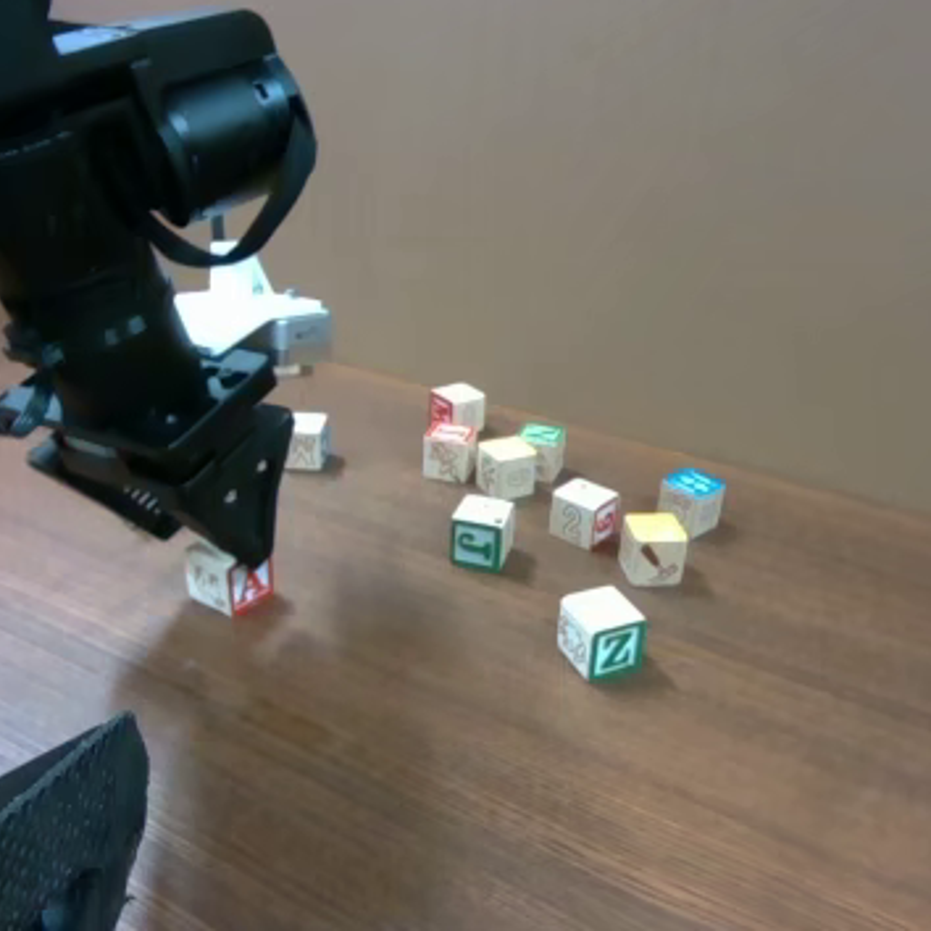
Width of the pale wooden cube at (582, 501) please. Probably around 4.0 centimetres.
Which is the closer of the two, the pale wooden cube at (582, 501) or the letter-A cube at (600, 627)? The letter-A cube is nearer the lens.
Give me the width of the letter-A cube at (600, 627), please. Close to 4.1 centimetres.
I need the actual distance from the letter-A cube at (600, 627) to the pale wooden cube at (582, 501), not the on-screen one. Roughly 12.4 centimetres.
